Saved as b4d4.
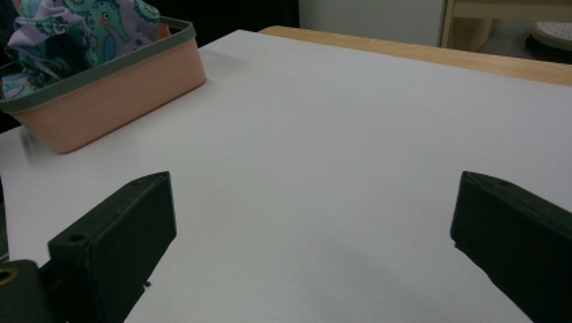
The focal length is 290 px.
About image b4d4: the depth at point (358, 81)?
389 mm
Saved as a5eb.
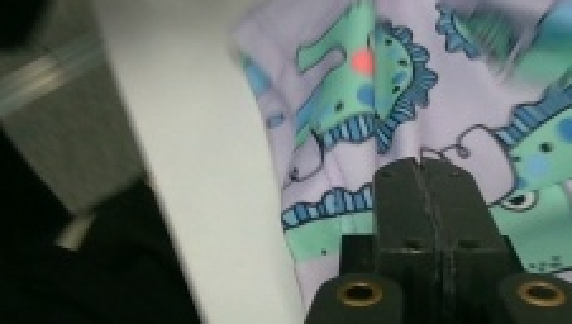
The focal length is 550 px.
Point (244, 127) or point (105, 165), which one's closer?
point (244, 127)
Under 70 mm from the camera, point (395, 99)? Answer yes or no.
no
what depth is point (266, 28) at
199 mm
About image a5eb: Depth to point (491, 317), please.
66 mm
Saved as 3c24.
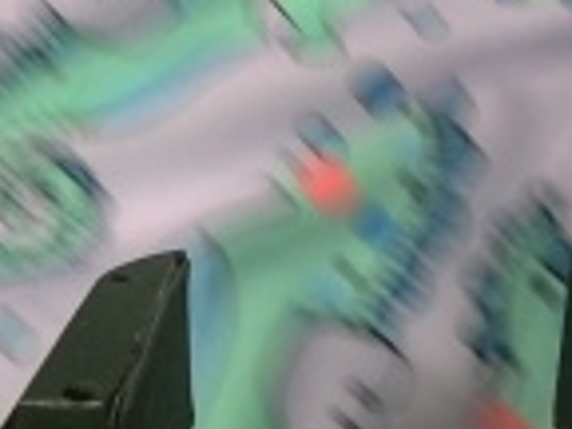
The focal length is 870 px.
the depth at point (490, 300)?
135 mm
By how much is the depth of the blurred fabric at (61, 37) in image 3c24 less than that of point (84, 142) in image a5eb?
905 mm
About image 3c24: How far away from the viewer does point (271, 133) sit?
162 mm
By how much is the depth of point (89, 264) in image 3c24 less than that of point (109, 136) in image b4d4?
254 mm
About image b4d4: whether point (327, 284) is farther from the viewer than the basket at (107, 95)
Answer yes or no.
no
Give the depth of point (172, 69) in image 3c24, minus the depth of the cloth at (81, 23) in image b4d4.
-195 mm
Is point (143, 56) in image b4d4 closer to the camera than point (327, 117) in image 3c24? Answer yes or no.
no
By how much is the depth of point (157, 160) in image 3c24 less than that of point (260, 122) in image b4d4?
195 mm
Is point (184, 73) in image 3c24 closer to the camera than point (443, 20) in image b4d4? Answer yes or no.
yes
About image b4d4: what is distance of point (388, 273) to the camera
187 mm
